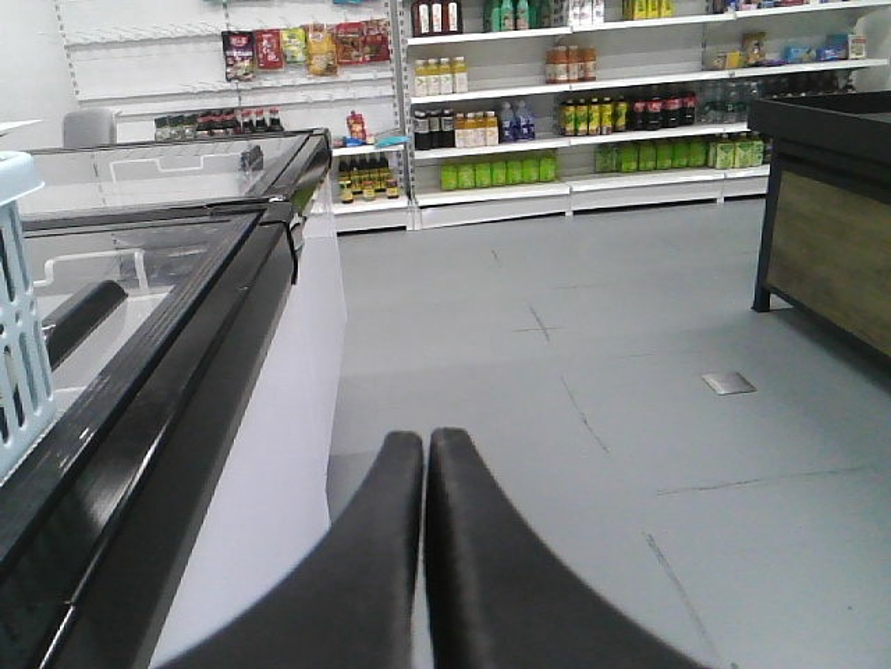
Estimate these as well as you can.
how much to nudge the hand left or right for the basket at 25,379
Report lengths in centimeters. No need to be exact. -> 21 centimeters left, roughly.
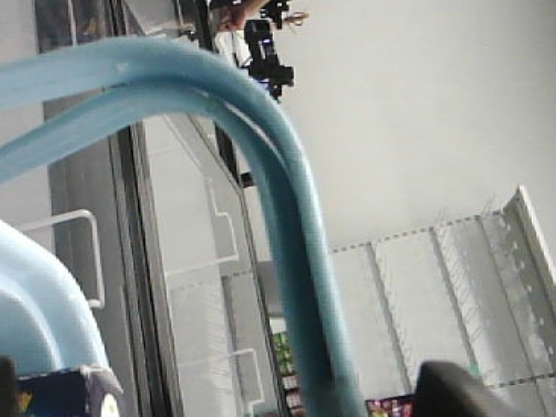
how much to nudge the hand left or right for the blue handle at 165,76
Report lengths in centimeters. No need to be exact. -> 1 centimeter left, roughly.
